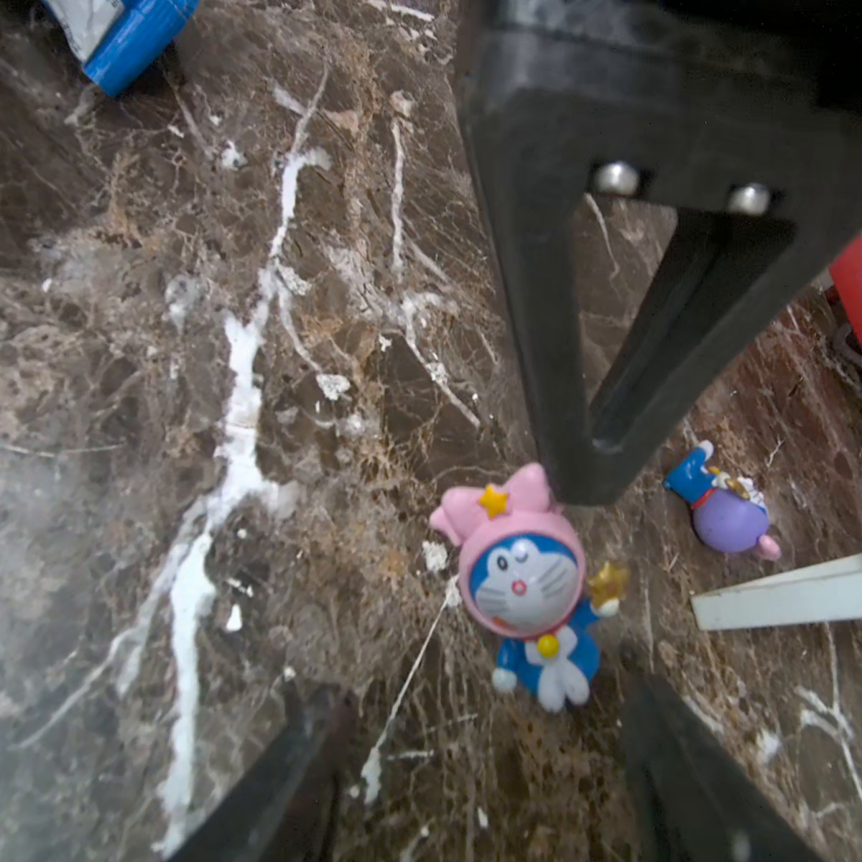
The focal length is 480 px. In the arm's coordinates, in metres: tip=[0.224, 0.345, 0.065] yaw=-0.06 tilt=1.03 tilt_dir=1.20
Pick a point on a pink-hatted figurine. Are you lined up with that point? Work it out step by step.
Pink-hatted figurine: pixel (524, 575)
Going straight down, the gripper lands at: (409, 702)
Error right in the image ~ 0.004 m
Error up in the image ~ 0.022 m
Image right, in the arm's axes = (cos(yaw), sin(yaw)) = (cos(-0.06), sin(-0.06)) = (0.998, -0.060)
Image up, in the arm's axes = (-sin(yaw), cos(yaw)) = (0.060, 0.998)
Move = error right * image right + error up * image up = 0.004 * (0.998, -0.060) + 0.022 * (0.060, 0.998) = (0.005, 0.022) m
New position = tip + move = (0.224, 0.345) + (0.005, 0.022) = (0.229, 0.367) m
Distance to move = sqrt(0.005**2 + 0.022**2) = 0.023 m
Lined up (within 0.02 m)? 0.023 >= 0.02, so no
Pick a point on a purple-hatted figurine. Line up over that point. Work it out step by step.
Purple-hatted figurine: pixel (725, 514)
Going straight down, the gripper lands at: (409, 702)
Error right in the image ~ 0.116 m
Error up in the image ~ 0.063 m
Image right, in the arm's axes = (cos(yaw), sin(yaw)) = (cos(-0.06), sin(-0.06)) = (0.998, -0.060)
Image up, in the arm's axes = (-sin(yaw), cos(yaw)) = (0.060, 0.998)
Move = error right * image right + error up * image up = 0.116 * (0.998, -0.060) + 0.063 * (0.060, 0.998) = (0.120, 0.056) m
New position = tip + move = (0.224, 0.345) + (0.120, 0.056) = (0.344, 0.401) m
Distance to move = sqrt(0.120**2 + 0.056**2) = 0.132 m
Lined up to begin with (within 0.02 m)? 0.132 >= 0.02, so no
